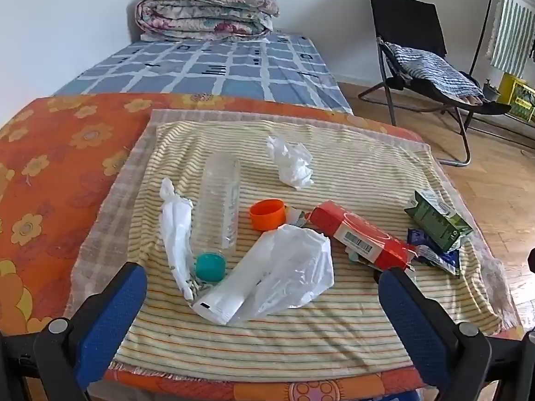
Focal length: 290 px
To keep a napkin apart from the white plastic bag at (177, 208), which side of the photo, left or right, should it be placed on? Right
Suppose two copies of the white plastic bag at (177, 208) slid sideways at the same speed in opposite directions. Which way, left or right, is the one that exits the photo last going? Right
